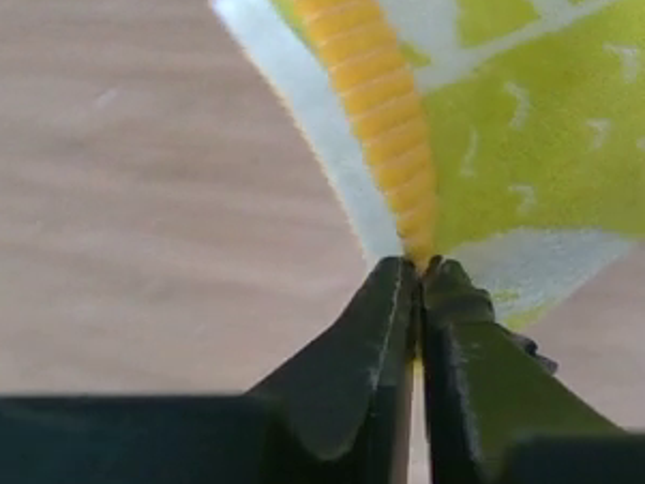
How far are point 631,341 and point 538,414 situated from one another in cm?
13.1

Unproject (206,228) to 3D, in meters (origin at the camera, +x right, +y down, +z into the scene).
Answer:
(-0.033, -0.004, 0.251)

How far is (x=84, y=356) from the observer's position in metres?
0.290

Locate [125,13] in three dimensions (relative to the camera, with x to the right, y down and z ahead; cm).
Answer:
(-5.6, -6.5, 24.3)

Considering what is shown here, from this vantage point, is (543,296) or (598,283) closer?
(543,296)

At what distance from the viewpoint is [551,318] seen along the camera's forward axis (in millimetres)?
208

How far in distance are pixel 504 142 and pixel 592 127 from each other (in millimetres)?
19

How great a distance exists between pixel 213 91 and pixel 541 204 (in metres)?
0.111

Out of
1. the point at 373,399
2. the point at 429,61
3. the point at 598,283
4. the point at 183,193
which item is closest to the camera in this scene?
the point at 373,399

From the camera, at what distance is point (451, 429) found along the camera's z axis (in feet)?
0.254

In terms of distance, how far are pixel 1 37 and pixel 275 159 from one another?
0.101 m

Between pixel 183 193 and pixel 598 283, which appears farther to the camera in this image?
pixel 183 193

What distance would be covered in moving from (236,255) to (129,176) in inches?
1.64

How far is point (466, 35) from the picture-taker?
154 mm

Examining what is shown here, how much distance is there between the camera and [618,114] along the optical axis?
16.1 centimetres

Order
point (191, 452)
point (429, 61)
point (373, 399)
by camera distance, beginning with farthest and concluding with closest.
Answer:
point (429, 61) → point (373, 399) → point (191, 452)

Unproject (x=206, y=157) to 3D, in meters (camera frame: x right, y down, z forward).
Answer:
(-0.032, -0.024, 0.244)

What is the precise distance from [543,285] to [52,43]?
171 millimetres

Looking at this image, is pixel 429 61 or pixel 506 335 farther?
pixel 429 61

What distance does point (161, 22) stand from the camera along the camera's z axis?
0.238m

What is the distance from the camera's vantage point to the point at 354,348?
10.3cm

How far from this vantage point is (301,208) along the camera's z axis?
23.4 cm

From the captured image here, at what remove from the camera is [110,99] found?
0.835 ft
